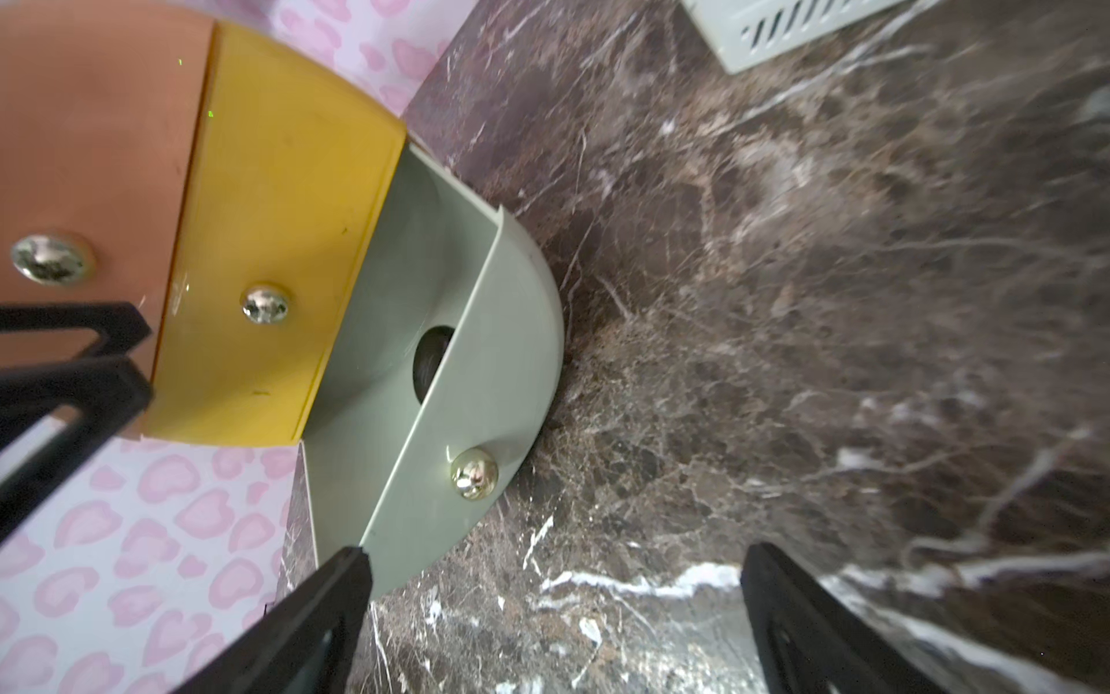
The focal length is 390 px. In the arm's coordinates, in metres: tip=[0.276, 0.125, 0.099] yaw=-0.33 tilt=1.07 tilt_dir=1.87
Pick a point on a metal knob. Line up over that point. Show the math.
Metal knob: pixel (472, 468)
Where the gripper would land: (716, 542)
Offset right in the picture ≈ -0.086 m
Offset up in the picture ≈ 0.026 m
Picture right, in the arm's axes = (cos(yaw), sin(yaw)) = (cos(-0.33), sin(-0.33)) = (0.946, -0.324)
Picture up, in the arm's axes = (-sin(yaw), cos(yaw)) = (0.324, 0.946)
Move = offset right × picture right + offset up × picture up = -0.086 × (0.946, -0.324) + 0.026 × (0.324, 0.946) = (-0.073, 0.052) m
New position = tip + move = (0.276, 0.125) + (-0.073, 0.052) = (0.203, 0.177) m
Distance to move = √((-0.073)² + 0.052²) = 0.090 m
Lined up before moving (within 0.02 m)? 0.090 ≥ 0.02, so no
